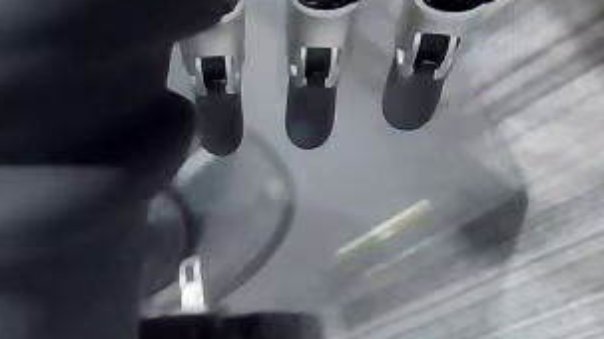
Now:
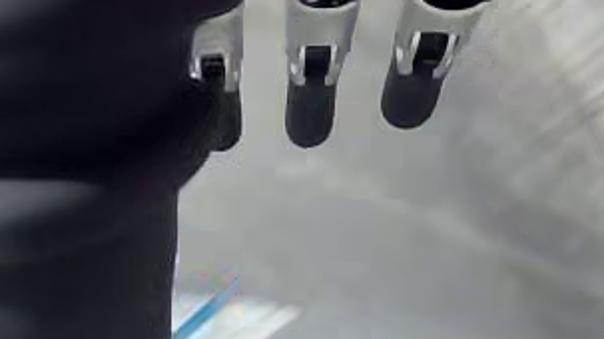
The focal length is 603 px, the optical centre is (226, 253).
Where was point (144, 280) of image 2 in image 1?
on the gripper
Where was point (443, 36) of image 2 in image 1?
on the gripper
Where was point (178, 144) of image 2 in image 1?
on the gripper
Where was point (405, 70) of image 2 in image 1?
on the gripper
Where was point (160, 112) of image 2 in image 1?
on the gripper
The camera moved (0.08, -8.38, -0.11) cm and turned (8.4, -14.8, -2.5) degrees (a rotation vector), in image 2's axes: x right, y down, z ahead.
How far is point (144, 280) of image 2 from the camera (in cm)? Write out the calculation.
In image 1: it moves with the camera, so can't triangulate
Depth by eye ≈ 7.2 cm
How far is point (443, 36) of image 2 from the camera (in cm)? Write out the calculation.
In image 1: it moves with the camera, so can't triangulate
Depth by eye ≈ 13.7 cm
